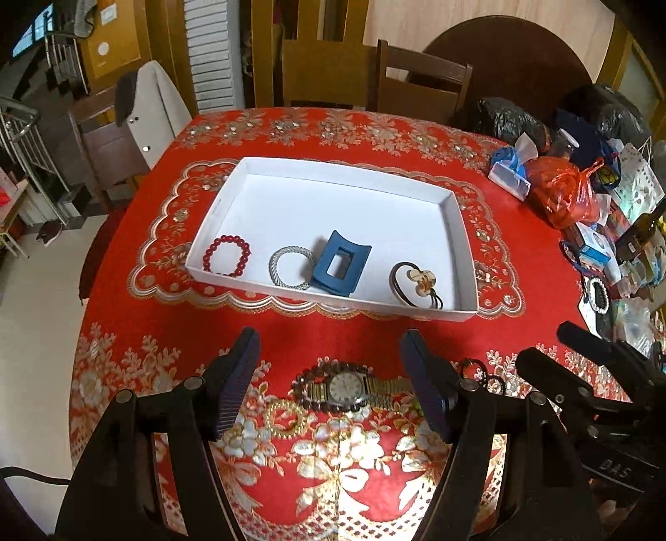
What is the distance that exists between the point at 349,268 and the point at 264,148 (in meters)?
0.31

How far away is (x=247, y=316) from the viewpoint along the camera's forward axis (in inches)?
10.60

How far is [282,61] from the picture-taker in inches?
28.63

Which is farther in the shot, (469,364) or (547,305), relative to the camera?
(547,305)

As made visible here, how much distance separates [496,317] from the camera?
293 mm

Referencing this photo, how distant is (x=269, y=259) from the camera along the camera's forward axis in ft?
1.00

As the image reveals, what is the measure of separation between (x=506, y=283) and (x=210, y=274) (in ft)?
1.32

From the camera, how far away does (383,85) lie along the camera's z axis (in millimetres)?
732

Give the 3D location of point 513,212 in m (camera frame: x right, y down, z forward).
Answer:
(0.373, -0.121, 0.415)

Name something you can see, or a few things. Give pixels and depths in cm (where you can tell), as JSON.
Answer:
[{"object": "red embroidered tablecloth", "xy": [291, 333], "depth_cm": 26.5}, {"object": "gold ring bracelet", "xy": [286, 419]}, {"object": "tissue pack", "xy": [510, 174], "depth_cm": 42.5}, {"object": "flower charm", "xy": [416, 283], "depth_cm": 30.5}, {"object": "red bead bracelet", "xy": [227, 255]}, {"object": "metal-band watch", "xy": [348, 388]}]

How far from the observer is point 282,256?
306mm

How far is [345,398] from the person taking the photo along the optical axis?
0.22m

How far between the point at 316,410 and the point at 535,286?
1.271 feet

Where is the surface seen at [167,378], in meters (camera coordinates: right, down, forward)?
(-0.176, 0.116, 0.220)

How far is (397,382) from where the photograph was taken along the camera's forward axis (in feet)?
0.80

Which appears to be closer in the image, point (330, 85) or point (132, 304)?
point (132, 304)

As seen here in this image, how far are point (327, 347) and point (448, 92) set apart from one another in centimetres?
104.6

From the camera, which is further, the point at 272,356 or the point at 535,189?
the point at 535,189
